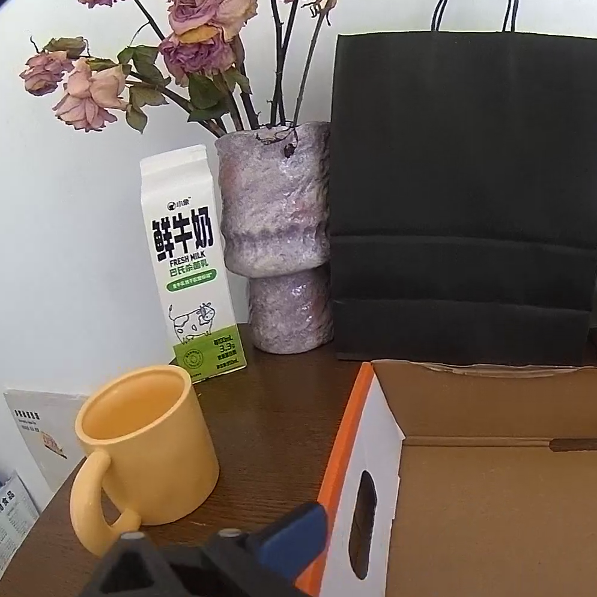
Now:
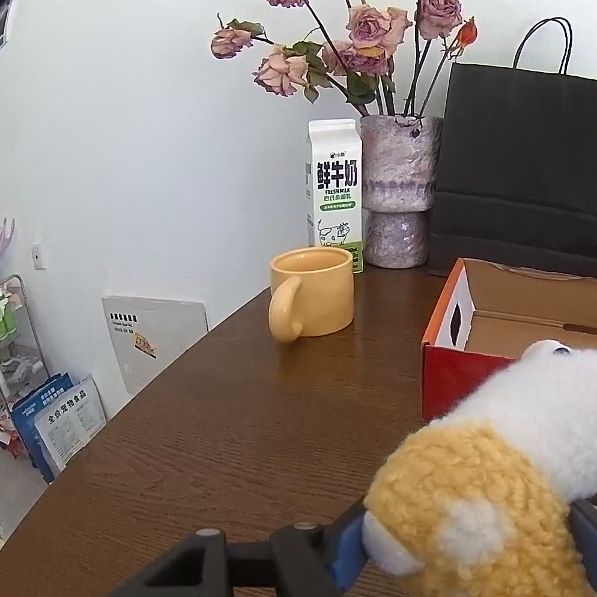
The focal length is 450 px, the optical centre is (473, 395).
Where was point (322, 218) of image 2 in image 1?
[173, 302]
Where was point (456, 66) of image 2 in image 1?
[343, 40]
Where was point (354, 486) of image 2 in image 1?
out of view
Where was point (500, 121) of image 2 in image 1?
[417, 114]
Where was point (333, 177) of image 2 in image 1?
[177, 239]
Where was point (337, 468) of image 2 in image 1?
out of view
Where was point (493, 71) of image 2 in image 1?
[400, 40]
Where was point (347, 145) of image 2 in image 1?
[192, 187]
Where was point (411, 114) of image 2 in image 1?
[280, 122]
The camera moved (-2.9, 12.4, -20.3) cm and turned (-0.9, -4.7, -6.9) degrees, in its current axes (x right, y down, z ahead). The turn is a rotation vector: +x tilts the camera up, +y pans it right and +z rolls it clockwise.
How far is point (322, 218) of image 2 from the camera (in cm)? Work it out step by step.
In image 1: (173, 302)
Lens distortion: too large to triangulate
Depth by eye ≈ 57.1 cm
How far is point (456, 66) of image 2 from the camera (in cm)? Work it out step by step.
In image 1: (343, 40)
Lens distortion: too large to triangulate
Depth by eye ≈ 50.2 cm
